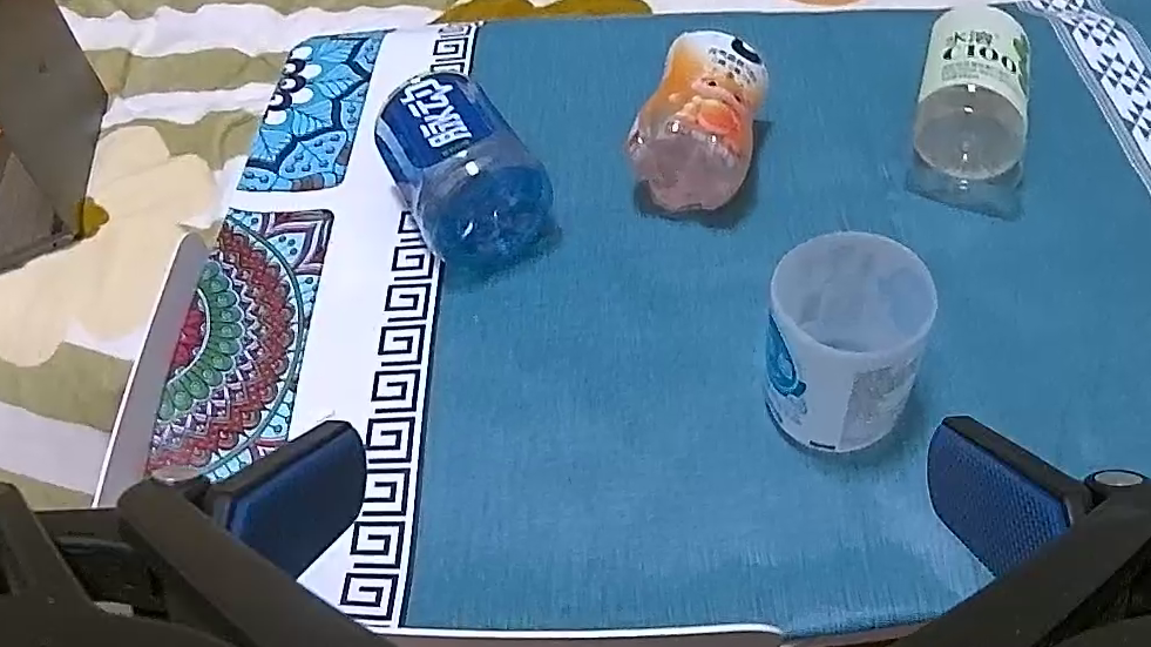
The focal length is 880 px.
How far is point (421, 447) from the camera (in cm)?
36.6
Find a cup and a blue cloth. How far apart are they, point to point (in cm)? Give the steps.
Cup: at (850, 301), depth ~ 34.4 cm
Blue cloth: at (608, 476), depth ~ 35.8 cm
Difference across the image ~ 12.3 cm
Depth difference = 35.8 - 34.4 = 1.4 cm
Straight-line distance = sqrt(difference across the image**2 + depth difference**2) = sqrt(12.3**2 + 1.4**2) = 12.4 cm
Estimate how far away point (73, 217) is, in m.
0.693
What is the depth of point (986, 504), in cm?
12.1
